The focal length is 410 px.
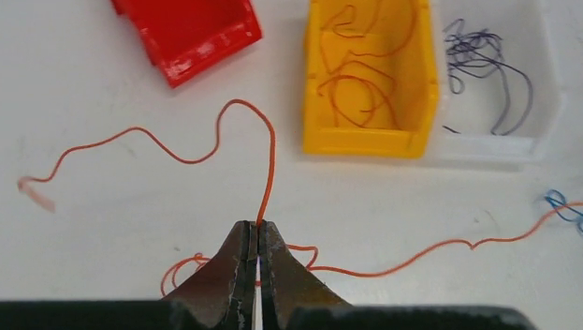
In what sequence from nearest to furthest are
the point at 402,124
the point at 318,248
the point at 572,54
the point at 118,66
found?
the point at 318,248 → the point at 402,124 → the point at 118,66 → the point at 572,54

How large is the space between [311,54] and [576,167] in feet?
1.011

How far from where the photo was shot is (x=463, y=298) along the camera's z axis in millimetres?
392

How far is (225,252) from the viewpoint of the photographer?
0.352ft

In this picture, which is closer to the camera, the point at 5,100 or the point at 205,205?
the point at 205,205

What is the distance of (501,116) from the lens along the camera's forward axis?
465 mm

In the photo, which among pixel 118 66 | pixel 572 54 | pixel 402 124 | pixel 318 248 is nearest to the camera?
pixel 318 248

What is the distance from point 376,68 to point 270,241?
0.399 meters

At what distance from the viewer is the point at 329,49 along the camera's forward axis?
0.484 metres

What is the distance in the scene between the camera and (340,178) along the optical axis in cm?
43.0

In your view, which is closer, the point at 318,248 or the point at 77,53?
the point at 318,248

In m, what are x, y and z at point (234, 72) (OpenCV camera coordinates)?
(-0.067, -0.107, 0.472)

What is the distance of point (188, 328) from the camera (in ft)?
0.122

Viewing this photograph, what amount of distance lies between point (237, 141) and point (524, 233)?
308 millimetres

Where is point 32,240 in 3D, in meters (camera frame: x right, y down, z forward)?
(-0.262, 0.076, 0.389)

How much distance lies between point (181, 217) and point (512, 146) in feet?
1.098

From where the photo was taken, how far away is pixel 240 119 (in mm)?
450

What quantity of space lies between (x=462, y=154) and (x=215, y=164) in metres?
0.250

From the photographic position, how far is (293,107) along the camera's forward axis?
0.458 metres

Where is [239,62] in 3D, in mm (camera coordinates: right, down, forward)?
(-62, -120, 477)

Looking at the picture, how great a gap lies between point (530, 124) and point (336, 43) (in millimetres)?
222

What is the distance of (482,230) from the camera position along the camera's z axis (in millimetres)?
418

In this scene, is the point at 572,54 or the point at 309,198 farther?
the point at 572,54
